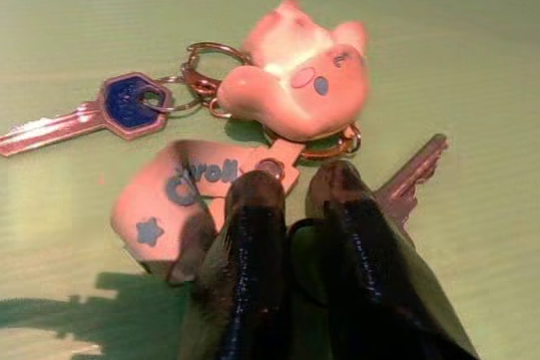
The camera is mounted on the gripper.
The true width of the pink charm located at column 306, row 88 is four centimetres.
